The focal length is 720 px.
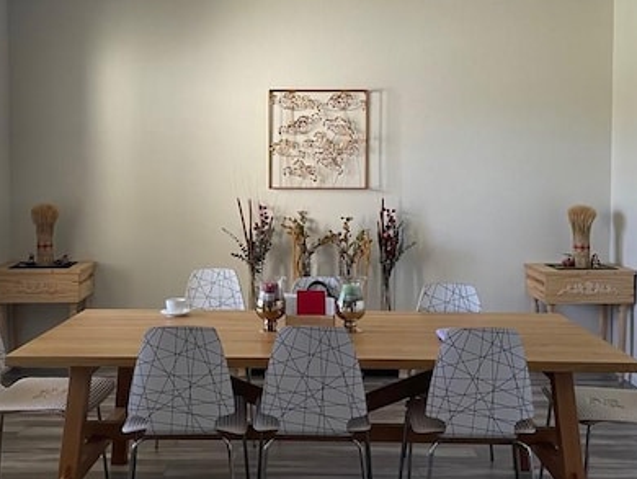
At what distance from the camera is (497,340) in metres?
2.52

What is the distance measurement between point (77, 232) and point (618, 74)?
3.98 m

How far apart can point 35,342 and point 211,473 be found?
3.64 feet

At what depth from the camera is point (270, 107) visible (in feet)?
16.7

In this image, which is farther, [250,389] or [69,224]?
[69,224]

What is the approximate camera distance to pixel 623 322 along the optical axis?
4987 mm

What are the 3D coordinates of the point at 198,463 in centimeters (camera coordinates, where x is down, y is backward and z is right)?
(108, -356, -59)

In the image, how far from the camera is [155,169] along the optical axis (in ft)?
16.7

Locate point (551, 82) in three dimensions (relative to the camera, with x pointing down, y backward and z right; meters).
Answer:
(-1.12, -5.13, 1.65)

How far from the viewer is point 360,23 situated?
5043 millimetres

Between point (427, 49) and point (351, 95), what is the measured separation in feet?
2.05

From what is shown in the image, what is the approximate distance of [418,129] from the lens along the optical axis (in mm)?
5126

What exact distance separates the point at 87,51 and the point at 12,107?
0.66 meters

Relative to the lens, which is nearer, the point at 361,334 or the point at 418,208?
the point at 361,334

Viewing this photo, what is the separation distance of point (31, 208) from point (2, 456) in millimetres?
1989

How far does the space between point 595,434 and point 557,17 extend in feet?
9.28

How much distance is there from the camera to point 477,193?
518cm

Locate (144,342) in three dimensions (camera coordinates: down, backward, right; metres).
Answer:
(0.36, -2.55, -0.62)

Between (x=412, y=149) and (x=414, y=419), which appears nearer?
(x=414, y=419)

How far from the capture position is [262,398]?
2.65m

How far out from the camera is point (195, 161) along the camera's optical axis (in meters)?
5.10
